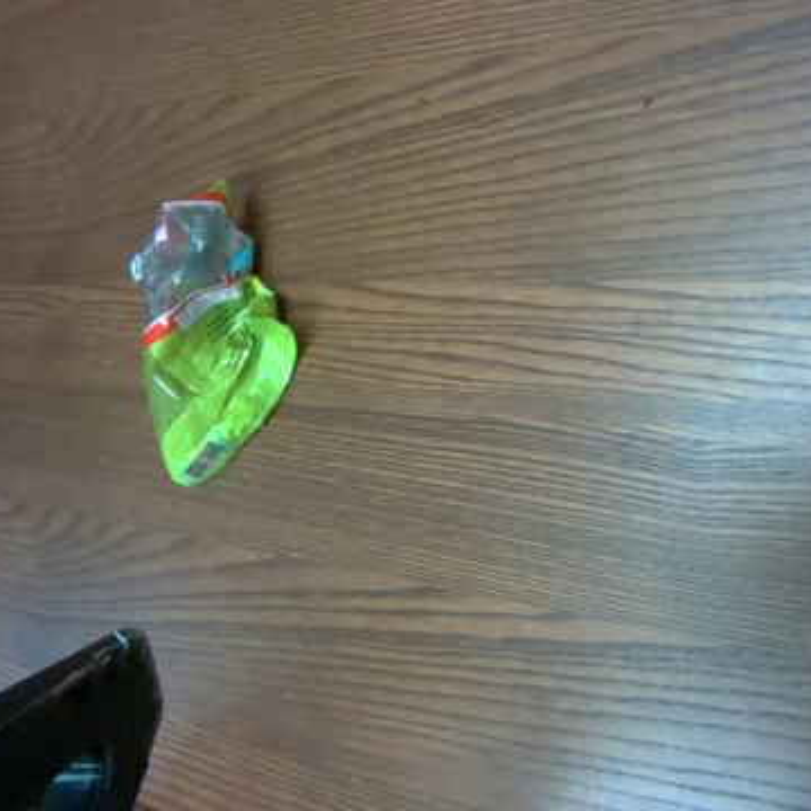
Whether the green packet near x=221, y=348 is to the gripper's right. Reply YES or NO.
=> NO
By how much should the gripper move forward to bring its tips level with the green packet near x=221, y=348?
=> 0.306 m
